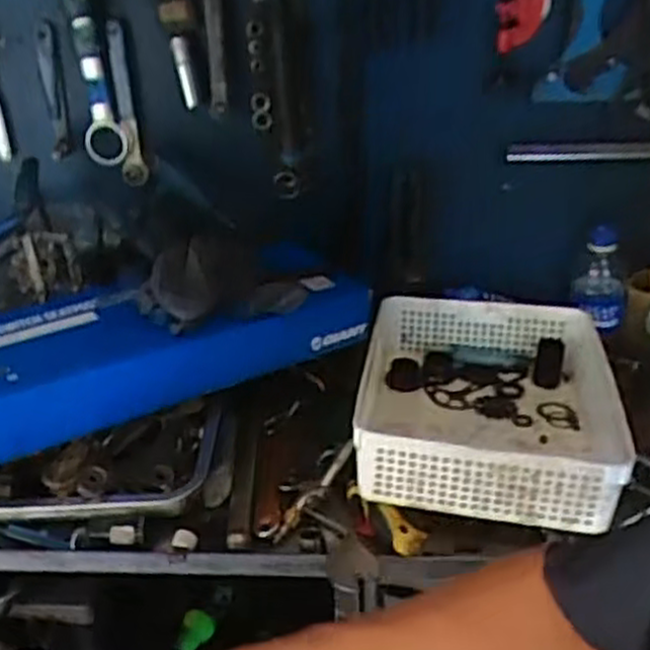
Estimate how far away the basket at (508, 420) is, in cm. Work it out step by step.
Endpoints: (353, 428), (630, 428)
Actual size ≈ 30.7 cm
Size in pixels = 630 - 353 = 277 px
Focal length ≈ 800 px
Depth = focal length * actual size / size in pixels = 800 * 30.7 / 277 = 88.7 cm
